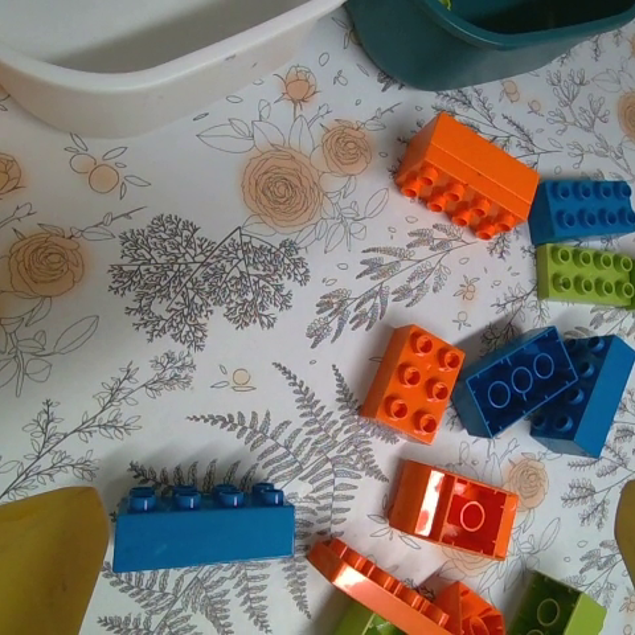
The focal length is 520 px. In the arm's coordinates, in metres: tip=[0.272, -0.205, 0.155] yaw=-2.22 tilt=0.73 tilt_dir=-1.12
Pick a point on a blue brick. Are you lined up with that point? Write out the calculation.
Blue brick: pixel (203, 527)
Where the gripper would land if lowered vertically: (237, 454)
Gap right in the image ≈ -0.017 m
Gap up in the image ≈ -0.023 m
Image right, in the arm's axes = (cos(yaw), sin(yaw)) = (cos(-2.22), sin(-2.22)) = (-0.605, -0.797)
Image up, in the arm's axes = (-sin(yaw), cos(yaw)) = (0.797, -0.605)
Move = gap right × image right + gap up × image up = -0.017 × (-0.605, -0.797) + (-0.023) × (0.797, -0.605) = (-0.008, 0.027) m
New position = tip + move = (0.272, -0.205) + (-0.008, 0.027) = (0.264, -0.178) m
Length of the move = √((-0.008)² + 0.027²) = 0.028 m
Lined up (within 0.02 m)? 0.028 ≥ 0.02, so no
